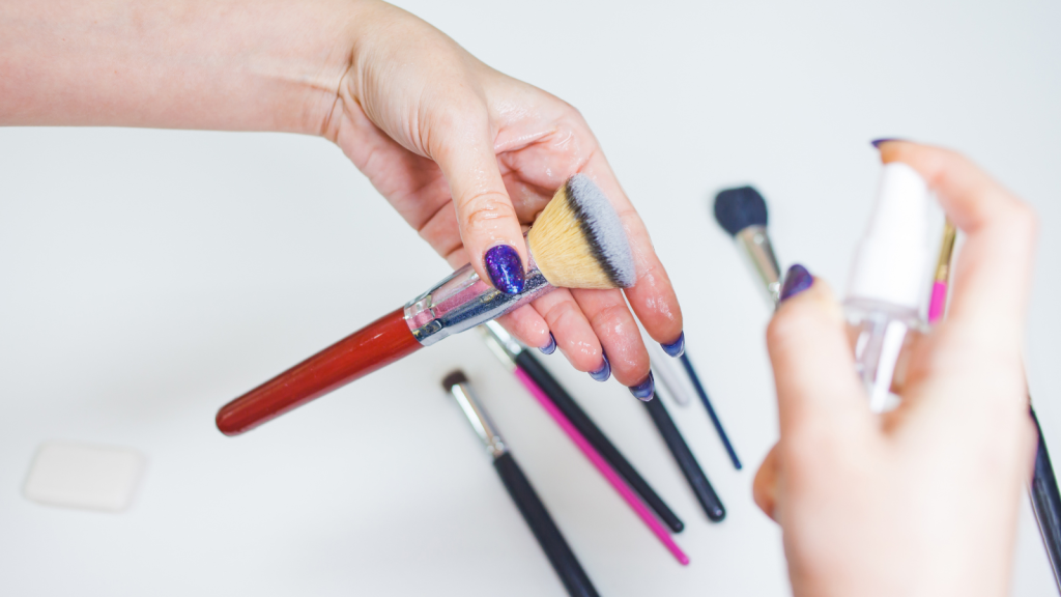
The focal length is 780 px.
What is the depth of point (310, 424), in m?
0.35
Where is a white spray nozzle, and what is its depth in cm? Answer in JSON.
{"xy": [894, 242], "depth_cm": 17.2}
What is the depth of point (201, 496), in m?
0.35
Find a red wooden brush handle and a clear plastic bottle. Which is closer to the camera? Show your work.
Red wooden brush handle: at (320, 373), depth ≈ 27.7 cm
Clear plastic bottle: at (888, 282), depth ≈ 17.1 cm
Comparison: 17.1 < 27.7
Closer to the camera: clear plastic bottle
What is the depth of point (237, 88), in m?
0.35
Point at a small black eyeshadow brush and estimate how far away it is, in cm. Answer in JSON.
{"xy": [577, 418], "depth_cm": 34.2}
